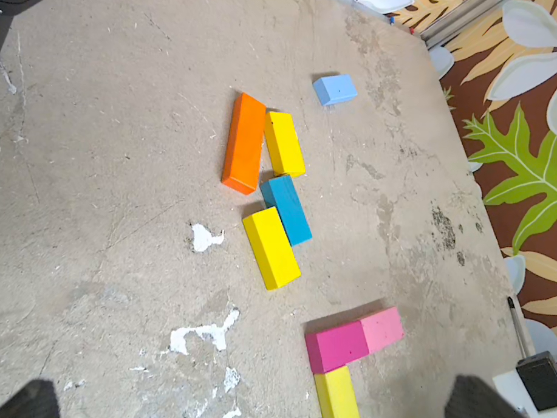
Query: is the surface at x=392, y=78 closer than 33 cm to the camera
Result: No
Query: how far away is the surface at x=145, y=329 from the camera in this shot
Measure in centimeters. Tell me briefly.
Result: The distance from the camera to the surface at x=145, y=329 is 27.4 cm.
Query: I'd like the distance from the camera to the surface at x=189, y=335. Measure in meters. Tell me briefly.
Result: From where the picture was taken, the surface at x=189, y=335 is about 0.293 m away.
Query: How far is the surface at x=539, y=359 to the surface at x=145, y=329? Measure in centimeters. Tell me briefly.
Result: Between the surface at x=539, y=359 and the surface at x=145, y=329, the distance is 29.7 cm.
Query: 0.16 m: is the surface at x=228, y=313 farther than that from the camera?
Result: Yes
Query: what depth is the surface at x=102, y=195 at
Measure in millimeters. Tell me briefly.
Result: Relative to the camera, the surface at x=102, y=195 sits at a depth of 278 mm.
